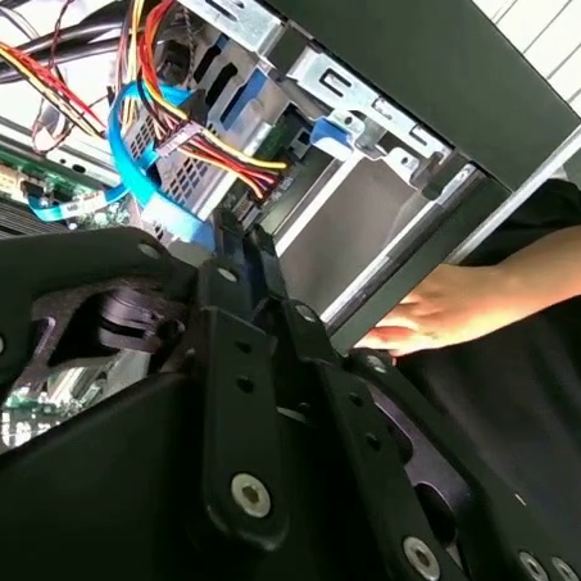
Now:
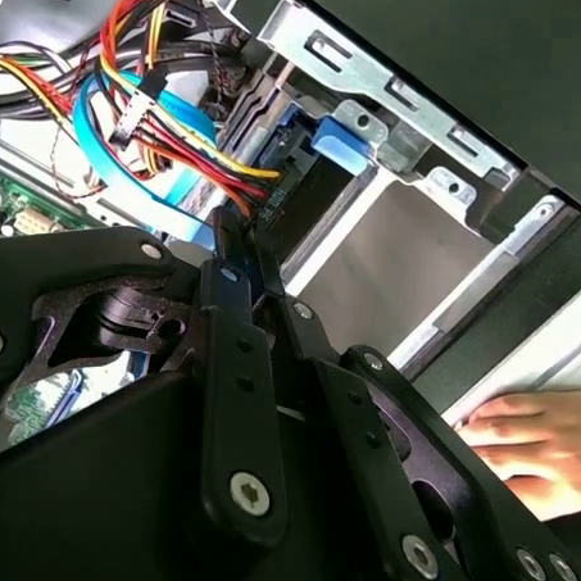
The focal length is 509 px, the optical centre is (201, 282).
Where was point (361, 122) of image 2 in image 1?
[346, 121]
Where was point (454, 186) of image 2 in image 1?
[405, 159]
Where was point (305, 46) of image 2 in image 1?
[320, 80]
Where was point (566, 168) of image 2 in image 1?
[481, 150]
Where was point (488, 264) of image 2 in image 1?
[423, 213]
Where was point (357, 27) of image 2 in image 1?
[359, 68]
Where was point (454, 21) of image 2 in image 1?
[424, 60]
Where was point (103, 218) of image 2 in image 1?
[62, 161]
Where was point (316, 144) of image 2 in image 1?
[313, 140]
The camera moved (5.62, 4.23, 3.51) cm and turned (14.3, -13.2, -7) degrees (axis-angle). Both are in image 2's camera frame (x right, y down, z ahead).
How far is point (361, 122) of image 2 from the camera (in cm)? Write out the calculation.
Match in image 1: (346, 121)
Lens distortion: small
With the camera's turn undone = (346, 121) rotated by (-14.3, 13.2, 7) degrees = (487, 271)
Shift in y = 271 - 122 = 149 px
Pixels from centre = 271 - 282 = -11 px
Depth = (focal length * move down - pixels from centre * move ahead) / shift = (509 * 4.23 - (-11) * 3.51) / 149 = (2153.07 - (-38.61)) / 149 = 2191.68 / 149 = 14.7 cm
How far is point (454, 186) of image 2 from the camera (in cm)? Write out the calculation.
Match in image 1: (405, 159)
Lens distortion: small
With the camera's turn undone = (405, 159) rotated by (-14.3, 13.2, 7) degrees = (558, 317)
Shift in y = 317 - 186 = 131 px
Pixels from centre = 317 - 282 = 35 px
Depth = (focal length * move down - pixels from centre * move ahead) / shift = (509 * 4.23 - 35 * 3.51) / 131 = (2153.07 - 122.85) / 131 = 2030.22 / 131 = 15.5 cm
